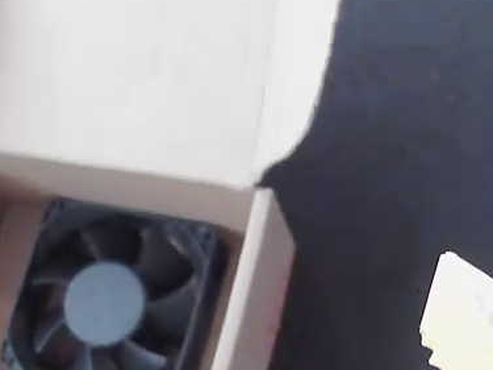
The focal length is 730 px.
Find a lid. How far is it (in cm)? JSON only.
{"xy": [141, 30], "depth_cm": 30.1}
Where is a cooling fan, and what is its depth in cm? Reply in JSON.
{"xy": [112, 314], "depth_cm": 33.8}
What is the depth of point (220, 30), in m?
0.288
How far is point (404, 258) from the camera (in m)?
0.338
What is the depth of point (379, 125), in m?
0.368
